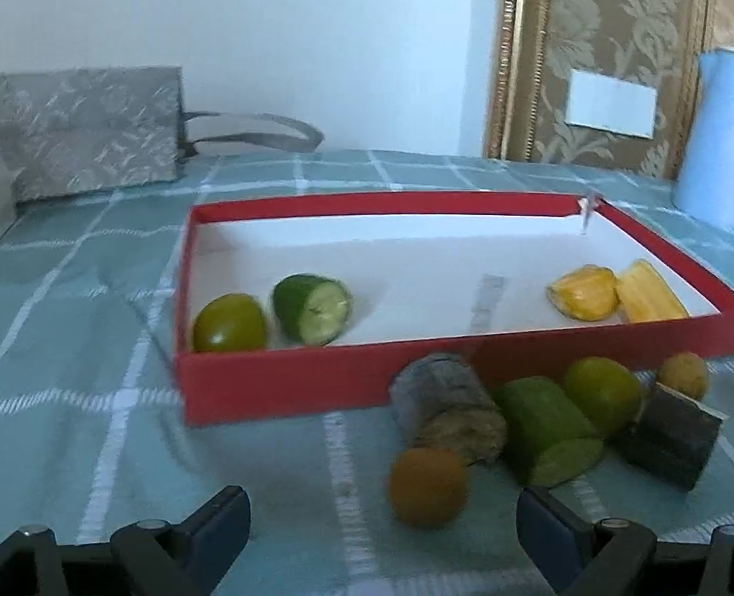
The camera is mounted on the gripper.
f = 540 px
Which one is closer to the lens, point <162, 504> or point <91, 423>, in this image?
Point <162, 504>.
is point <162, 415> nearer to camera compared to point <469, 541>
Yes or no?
No.
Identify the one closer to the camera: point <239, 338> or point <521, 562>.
Point <521, 562>.
